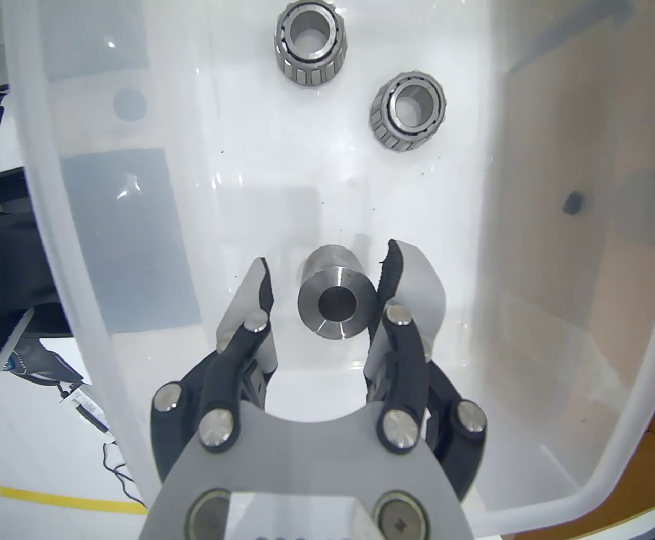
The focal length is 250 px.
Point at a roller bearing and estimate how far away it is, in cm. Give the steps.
Position in the image: (305, 68)
Opposite edges: (275, 43), (347, 43)
Size in the image = 347 − 275 = 72 px
Actual size ≈ 3.6 cm
Distance = focal length × actual size ÷ size in the image = 250 × 3.6 ÷ 72 = 12.5 cm
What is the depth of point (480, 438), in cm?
6.3
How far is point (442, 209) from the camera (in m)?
0.151
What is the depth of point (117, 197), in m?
0.154
